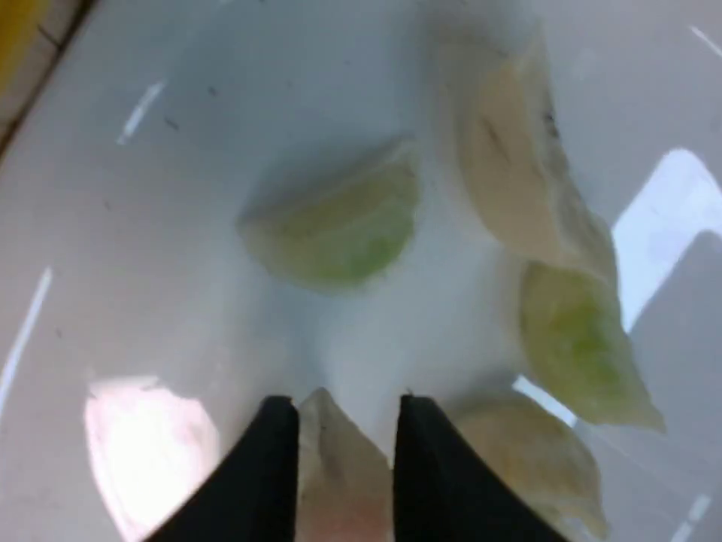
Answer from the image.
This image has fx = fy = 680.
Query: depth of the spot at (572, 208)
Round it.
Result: roughly 7 in
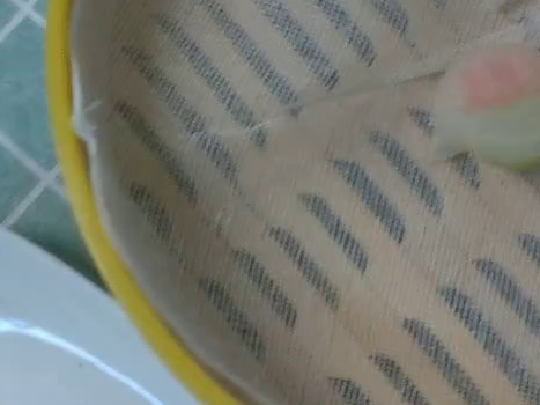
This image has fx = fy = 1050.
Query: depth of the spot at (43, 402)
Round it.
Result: roughly 13 in
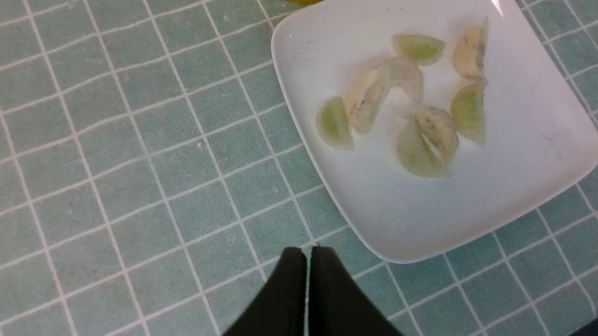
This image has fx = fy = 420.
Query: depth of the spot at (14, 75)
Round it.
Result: roughly 14 in
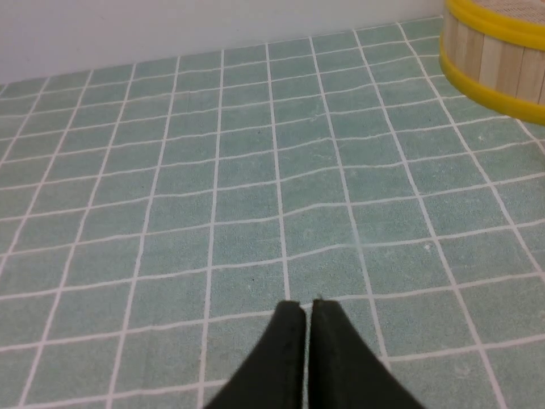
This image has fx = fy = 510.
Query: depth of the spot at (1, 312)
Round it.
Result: roughly 13 in
